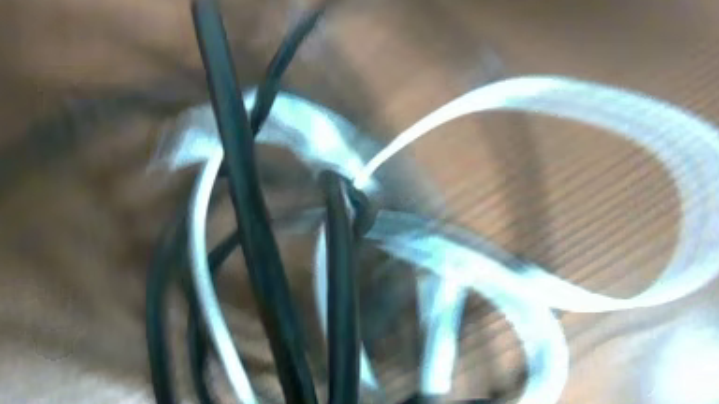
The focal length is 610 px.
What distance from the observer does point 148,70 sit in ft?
0.55

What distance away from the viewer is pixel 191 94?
6.79 inches

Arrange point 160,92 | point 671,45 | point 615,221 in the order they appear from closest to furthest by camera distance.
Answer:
1. point 160,92
2. point 615,221
3. point 671,45

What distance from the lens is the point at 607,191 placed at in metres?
0.24

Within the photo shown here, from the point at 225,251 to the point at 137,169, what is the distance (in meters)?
0.03

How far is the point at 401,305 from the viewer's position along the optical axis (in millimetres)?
190

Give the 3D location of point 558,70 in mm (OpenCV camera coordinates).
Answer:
(75, -50, 240)

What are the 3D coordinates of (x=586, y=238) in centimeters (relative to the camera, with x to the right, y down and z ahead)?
(8.7, 1.4, 23.6)

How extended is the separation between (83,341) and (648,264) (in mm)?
213

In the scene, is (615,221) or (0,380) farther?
(615,221)

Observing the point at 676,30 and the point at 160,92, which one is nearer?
the point at 160,92

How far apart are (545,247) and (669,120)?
0.297 feet

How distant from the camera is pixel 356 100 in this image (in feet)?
0.65

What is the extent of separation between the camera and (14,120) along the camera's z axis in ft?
0.49

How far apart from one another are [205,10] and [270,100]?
0.100ft

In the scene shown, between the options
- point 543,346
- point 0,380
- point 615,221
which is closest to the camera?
point 0,380

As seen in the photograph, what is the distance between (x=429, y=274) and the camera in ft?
0.65

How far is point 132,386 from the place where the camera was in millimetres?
154

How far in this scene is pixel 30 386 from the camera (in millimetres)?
144

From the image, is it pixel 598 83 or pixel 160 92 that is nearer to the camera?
pixel 160 92

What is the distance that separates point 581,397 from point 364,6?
0.521 ft

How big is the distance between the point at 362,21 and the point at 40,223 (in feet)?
0.38

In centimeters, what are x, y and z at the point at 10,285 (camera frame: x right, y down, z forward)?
(-8.7, 2.1, 14.5)
